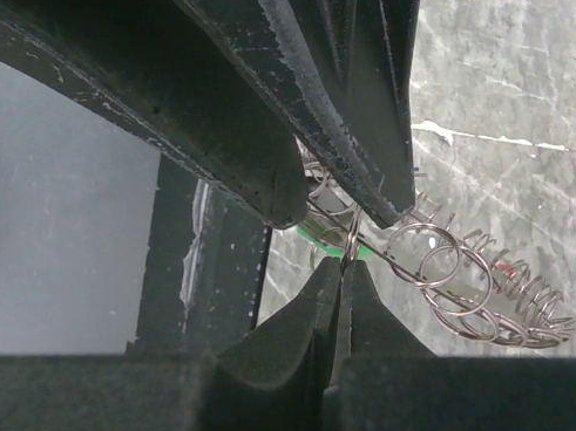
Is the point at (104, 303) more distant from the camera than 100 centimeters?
No
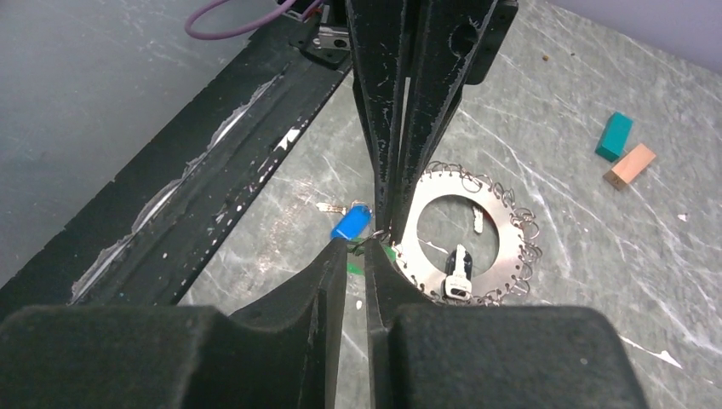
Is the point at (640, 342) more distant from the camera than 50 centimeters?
No
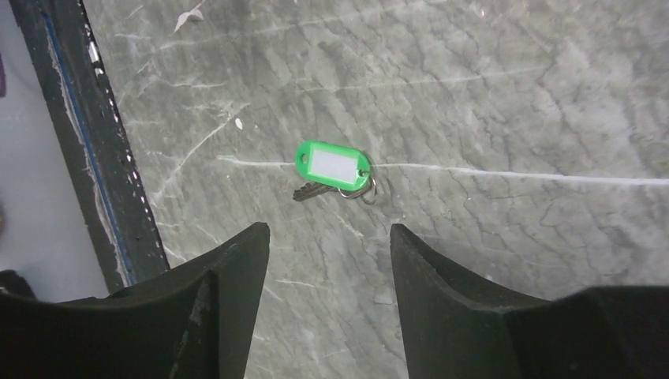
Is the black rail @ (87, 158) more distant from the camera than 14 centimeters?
Yes
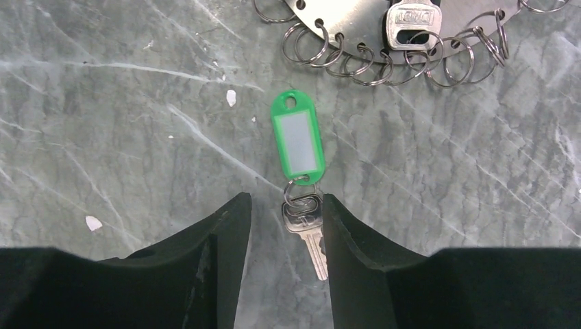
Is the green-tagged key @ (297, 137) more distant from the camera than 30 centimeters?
No
